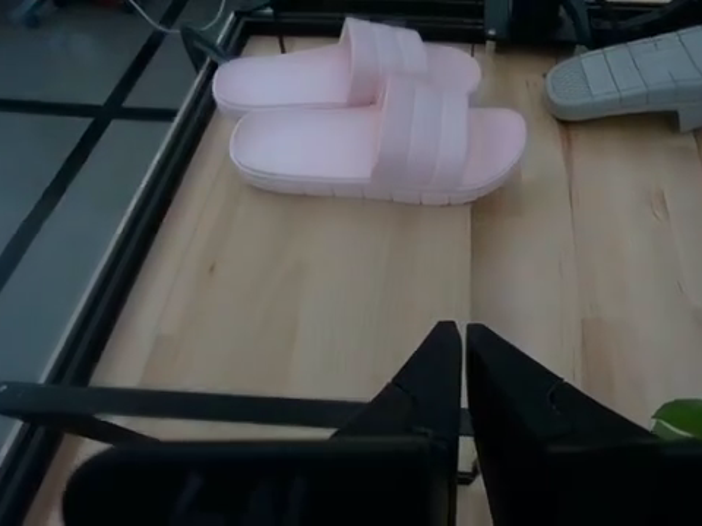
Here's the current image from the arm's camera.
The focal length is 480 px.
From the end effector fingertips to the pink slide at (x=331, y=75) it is 394 millimeters.
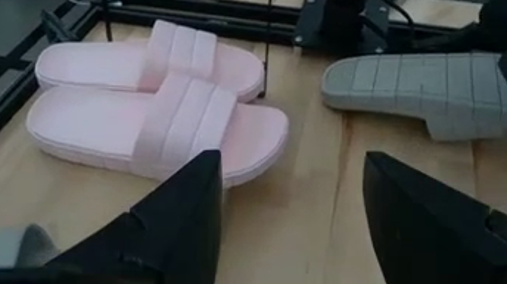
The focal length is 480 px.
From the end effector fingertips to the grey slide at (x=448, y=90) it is 432 millimeters.
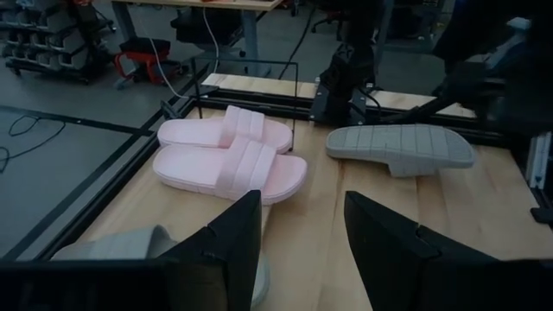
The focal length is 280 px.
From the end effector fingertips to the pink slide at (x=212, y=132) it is 430 millimeters.
